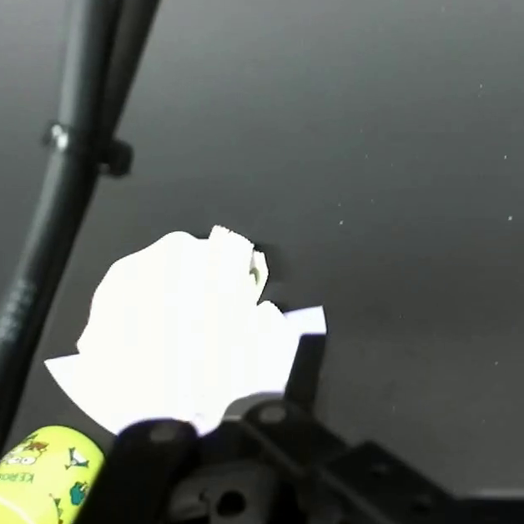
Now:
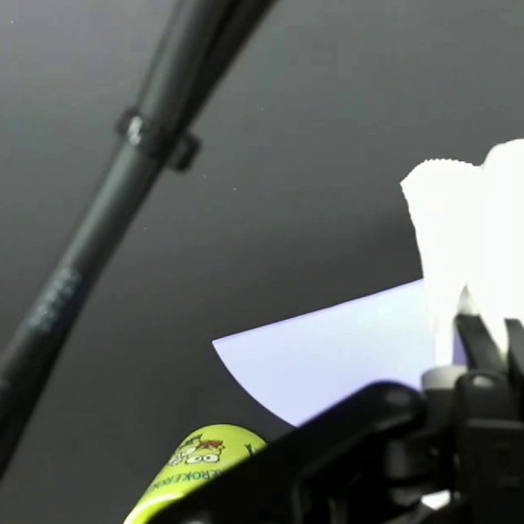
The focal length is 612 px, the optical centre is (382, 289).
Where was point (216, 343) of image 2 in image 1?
[48, 362]
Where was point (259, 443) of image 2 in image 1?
[90, 448]
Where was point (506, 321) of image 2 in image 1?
moved
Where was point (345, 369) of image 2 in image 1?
[151, 393]
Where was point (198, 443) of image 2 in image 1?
[28, 444]
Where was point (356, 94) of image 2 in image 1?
[138, 171]
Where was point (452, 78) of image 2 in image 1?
[218, 163]
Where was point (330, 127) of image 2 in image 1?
[119, 196]
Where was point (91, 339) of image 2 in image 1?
out of view
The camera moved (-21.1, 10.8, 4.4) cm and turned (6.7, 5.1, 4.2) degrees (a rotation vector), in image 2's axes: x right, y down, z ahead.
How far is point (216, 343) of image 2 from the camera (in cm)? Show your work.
In image 1: (48, 362)
Lens distortion: small
Without the rotation = (48, 362) rotated by (-6.7, -5.1, -4.2) degrees = (-26, 471)
Shift in x = -26 − 216 = -242 px
Pixels from centre = -26 − 382 = -408 px
Depth = (focal length × move right − pixels from centre × move ahead) / shift = (612 × (-21.1) − (-408) × 4.4) / (-242) = (-12913.2 − (-1795.2)) / (-242) = -11118 / (-242) = 45.9 cm
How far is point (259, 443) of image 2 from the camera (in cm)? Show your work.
In image 1: (90, 448)
Lens distortion: small
Without the rotation = (90, 448) rotated by (-6.7, -5.1, -4.2) degrees = (22, 563)
Shift in x = 22 − 259 = -237 px
Pixels from centre = 22 − 382 = -360 px
Depth = (focal length × move right − pixels from centre × move ahead) / shift = (612 × (-21.1) − (-360) × 4.4) / (-237) = (-12913.2 − (-1584)) / (-237) = -11329.2 / (-237) = 47.8 cm
